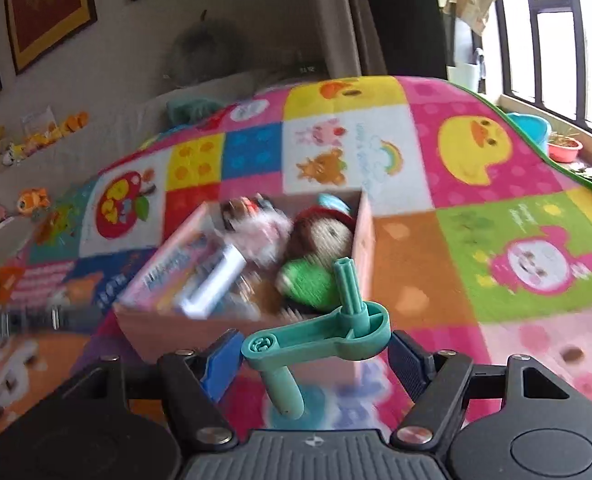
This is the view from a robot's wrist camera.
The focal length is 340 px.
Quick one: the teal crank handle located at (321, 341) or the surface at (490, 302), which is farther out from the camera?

The surface at (490, 302) is further.

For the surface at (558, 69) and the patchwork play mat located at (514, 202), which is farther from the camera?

I think the surface at (558, 69).

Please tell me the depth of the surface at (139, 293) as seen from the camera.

26.5 cm.

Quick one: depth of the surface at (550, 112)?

Maybe 216.1 cm.

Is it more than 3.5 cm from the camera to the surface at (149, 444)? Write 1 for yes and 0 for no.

1

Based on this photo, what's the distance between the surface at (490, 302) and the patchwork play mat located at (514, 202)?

Best guess: 18.2 cm.

